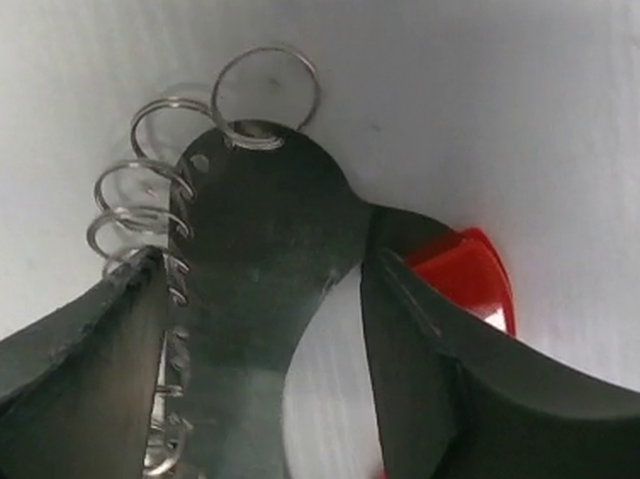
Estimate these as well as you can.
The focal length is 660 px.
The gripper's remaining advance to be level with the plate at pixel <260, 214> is 9mm.
